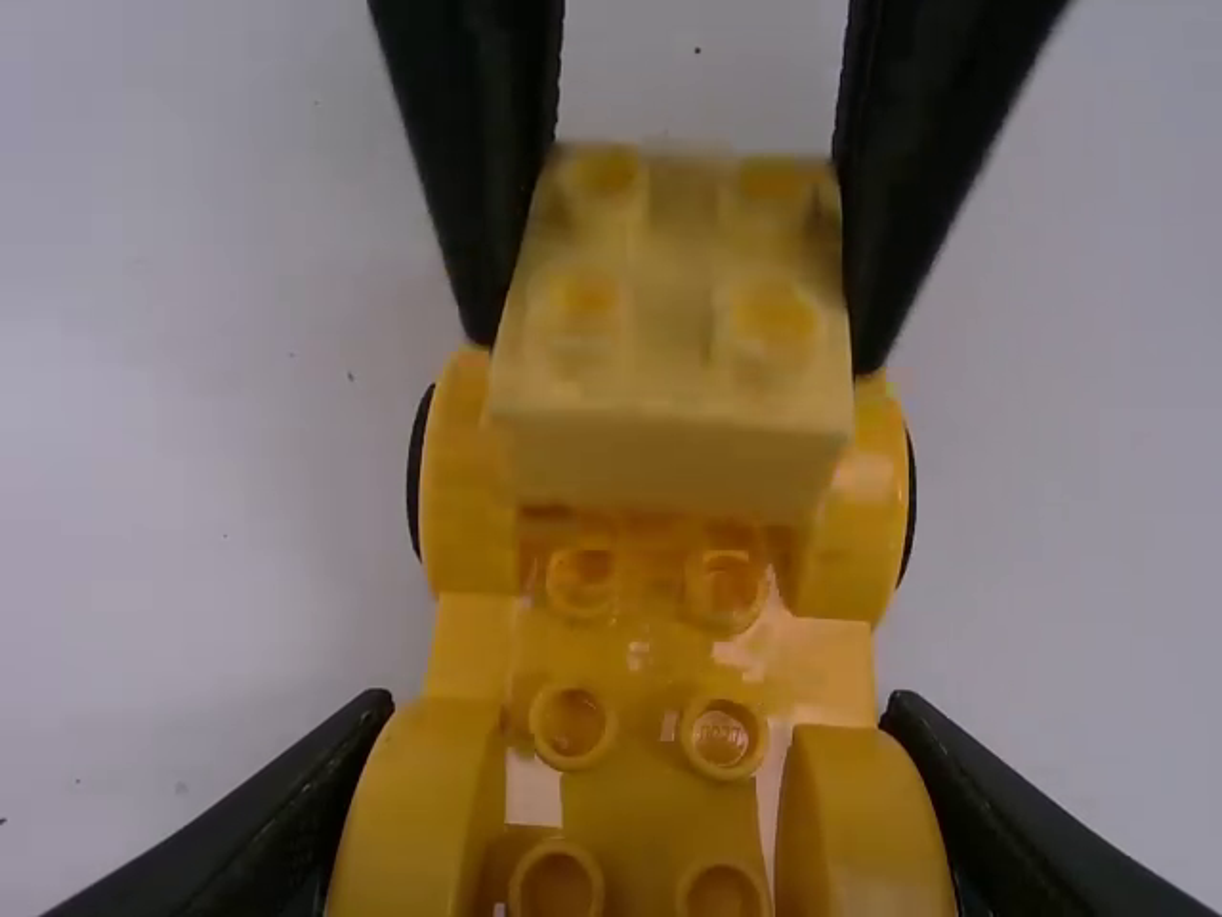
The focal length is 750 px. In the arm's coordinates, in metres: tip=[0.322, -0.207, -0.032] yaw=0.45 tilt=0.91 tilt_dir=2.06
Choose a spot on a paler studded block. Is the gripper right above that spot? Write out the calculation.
Paler studded block: at (671, 318)
Where the gripper would land: (633, 740)
Error right in the image ≈ 0.006 m
Error up in the image ≈ 0.033 m
Image right, in the arm's axes = (cos(yaw), sin(yaw)) = (cos(0.45), sin(0.45)) = (0.900, 0.435)
Image up, in the arm's axes = (-sin(yaw), cos(yaw)) = (-0.435, 0.900)
Move = error right × image right + error up × image up = 0.006 × (0.900, 0.435) + 0.033 × (-0.435, 0.900) = (-0.009, 0.032) m
Goal = tip + move = (0.322, -0.207) + (-0.009, 0.032) = (0.313, -0.175) m
Length of the move = √((-0.009)² + 0.032²) = 0.033 m
Lined up (within 0.02 m)? 0.033 ≥ 0.02, so no
